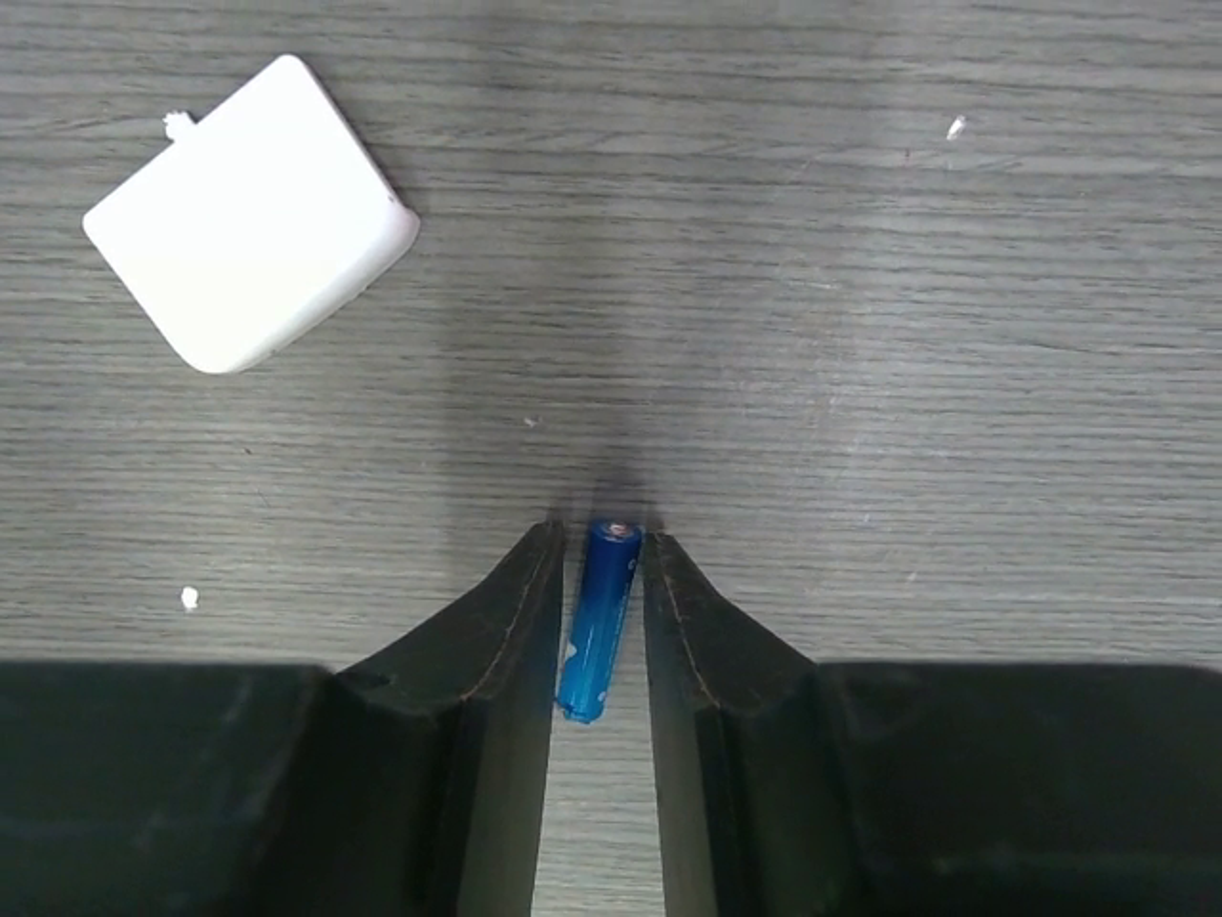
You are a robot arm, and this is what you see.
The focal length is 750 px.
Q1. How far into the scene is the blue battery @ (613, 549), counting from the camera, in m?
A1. 0.146

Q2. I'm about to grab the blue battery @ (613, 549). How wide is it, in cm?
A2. 1.0

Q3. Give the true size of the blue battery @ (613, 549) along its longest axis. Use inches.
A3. 1.7

